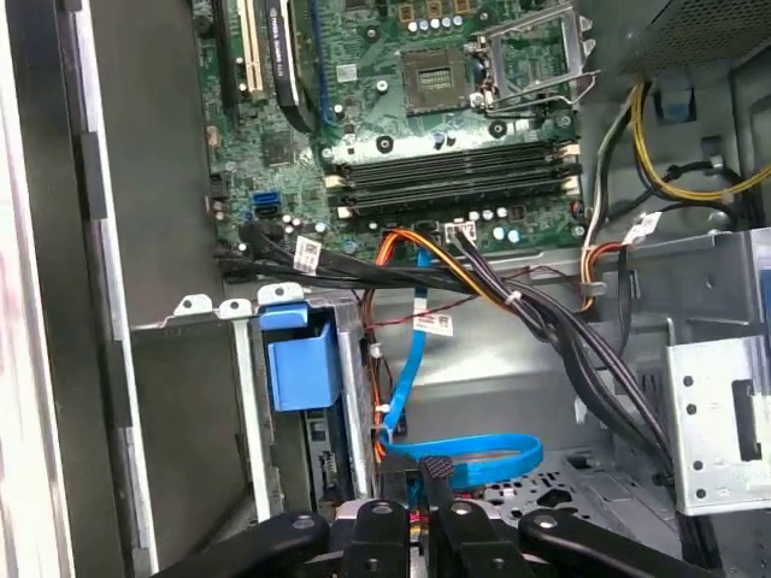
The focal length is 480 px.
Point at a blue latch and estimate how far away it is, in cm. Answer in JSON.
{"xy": [304, 364], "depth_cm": 17.9}
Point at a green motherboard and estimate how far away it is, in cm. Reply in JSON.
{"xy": [359, 129], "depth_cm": 31.7}
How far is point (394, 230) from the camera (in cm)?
28.9
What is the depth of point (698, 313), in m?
0.201
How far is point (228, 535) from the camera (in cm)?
24.6
